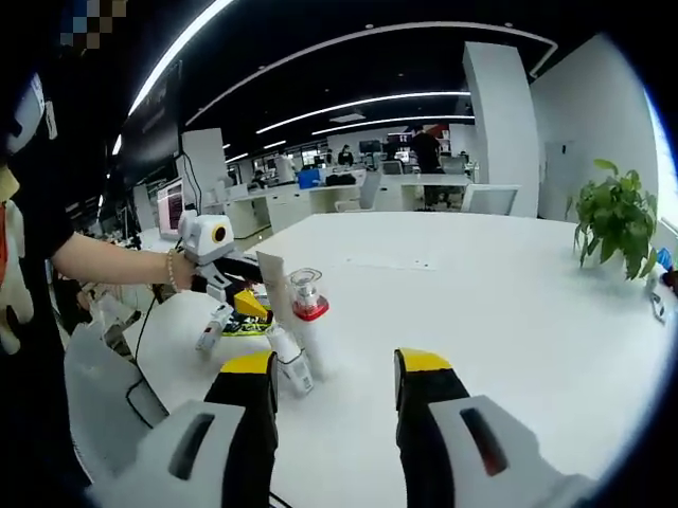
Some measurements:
710 cm: is the spot at pixel (x=271, y=129) farther than that from the camera? no
What is the depth value of the small white tube near (x=212, y=328)? In centimetres, please. roughly 39.8 cm
the depth at the dark flat packet near (x=249, y=323)? In centimetres, please. roughly 44.4 cm
Which is the more faraway one, the spot at pixel (x=417, y=313) or the spot at pixel (x=246, y=272)? the spot at pixel (x=417, y=313)
Which is further off, the spot at pixel (x=373, y=111) or the spot at pixel (x=406, y=413)? the spot at pixel (x=373, y=111)
